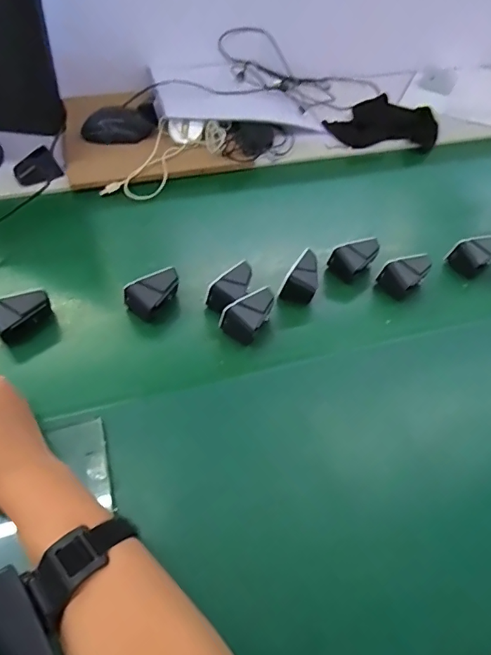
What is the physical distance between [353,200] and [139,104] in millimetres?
419

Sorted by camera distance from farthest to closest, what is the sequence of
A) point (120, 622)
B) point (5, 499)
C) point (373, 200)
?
point (373, 200) > point (5, 499) > point (120, 622)

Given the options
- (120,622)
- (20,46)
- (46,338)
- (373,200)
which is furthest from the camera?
(373,200)

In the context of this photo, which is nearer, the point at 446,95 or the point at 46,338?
the point at 46,338

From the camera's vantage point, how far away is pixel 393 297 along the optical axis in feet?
2.00

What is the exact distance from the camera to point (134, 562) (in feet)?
1.12

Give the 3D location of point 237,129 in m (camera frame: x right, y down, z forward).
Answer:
(-0.013, -0.336, 0.784)

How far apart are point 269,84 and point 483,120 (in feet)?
1.41

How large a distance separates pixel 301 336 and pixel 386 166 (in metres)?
0.44

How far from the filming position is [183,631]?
0.31 m

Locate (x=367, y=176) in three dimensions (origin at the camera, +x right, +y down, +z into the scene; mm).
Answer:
(217, -269, 823)

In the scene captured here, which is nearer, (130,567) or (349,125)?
(130,567)

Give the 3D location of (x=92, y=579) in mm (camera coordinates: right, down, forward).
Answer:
(-106, 173, 330)

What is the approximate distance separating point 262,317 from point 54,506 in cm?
27.9

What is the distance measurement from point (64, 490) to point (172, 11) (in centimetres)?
95.4

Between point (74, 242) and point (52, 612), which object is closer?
point (52, 612)

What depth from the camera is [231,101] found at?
0.81 m

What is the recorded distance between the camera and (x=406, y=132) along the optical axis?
2.759 ft

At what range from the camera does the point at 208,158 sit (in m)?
0.76

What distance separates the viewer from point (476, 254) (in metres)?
0.62

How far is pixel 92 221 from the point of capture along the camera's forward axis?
2.254ft

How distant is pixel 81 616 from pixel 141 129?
2.363ft

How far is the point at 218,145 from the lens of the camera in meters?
0.77
